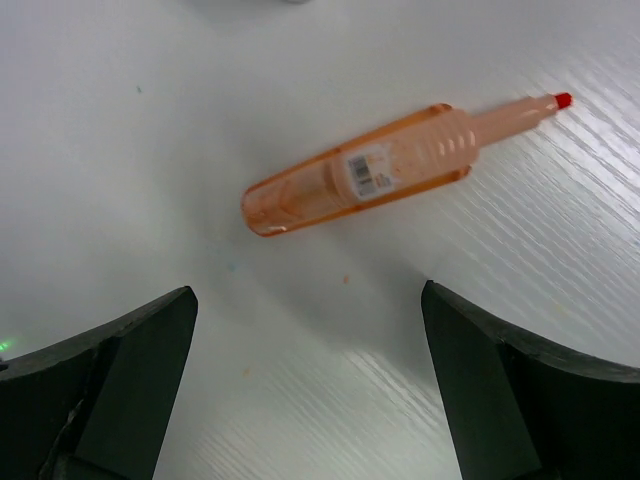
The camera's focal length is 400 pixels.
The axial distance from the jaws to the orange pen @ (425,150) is 2.6 centimetres.
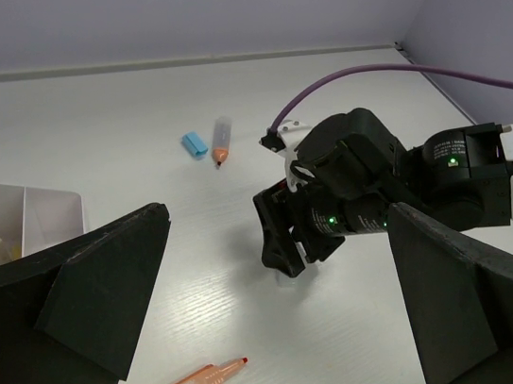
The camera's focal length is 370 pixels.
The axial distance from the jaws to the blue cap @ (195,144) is 29.5 centimetres.
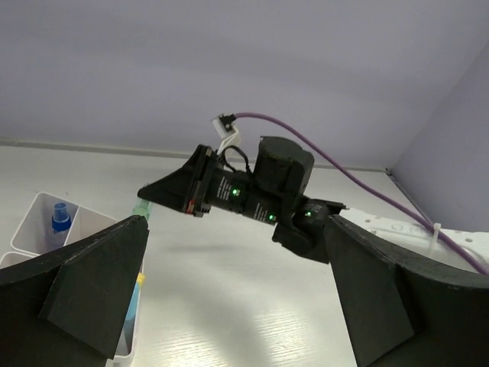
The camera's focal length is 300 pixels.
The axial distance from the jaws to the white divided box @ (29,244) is 9.4 centimetres.
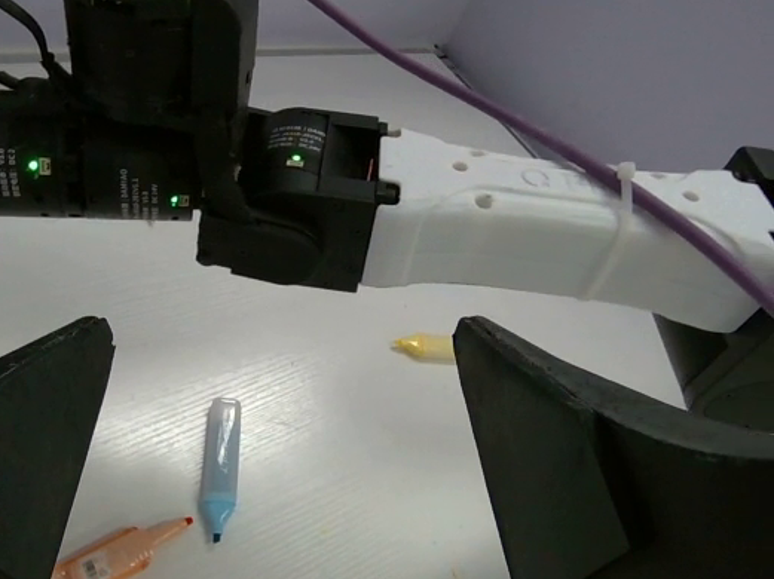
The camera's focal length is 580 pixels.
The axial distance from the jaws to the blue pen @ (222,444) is 8.3 centimetres.
